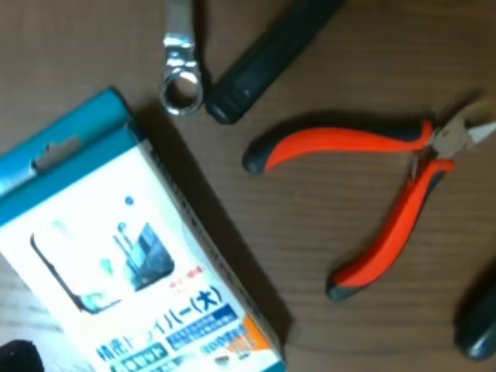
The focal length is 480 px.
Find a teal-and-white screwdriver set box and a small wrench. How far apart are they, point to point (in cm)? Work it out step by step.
Teal-and-white screwdriver set box: pixel (92, 226), depth ≈ 19.9 cm
Small wrench: pixel (181, 36), depth ≈ 19.1 cm
Gap across the image ≈ 8.5 cm
Depth gap = 19.9 − 19.1 = 0.8 cm
Total distance = √(gap across the image² + depth gap²) = √(8.5² + 0.8²) = 8.5 cm
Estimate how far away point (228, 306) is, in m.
0.209
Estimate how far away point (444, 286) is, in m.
0.236
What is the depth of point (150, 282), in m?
0.205
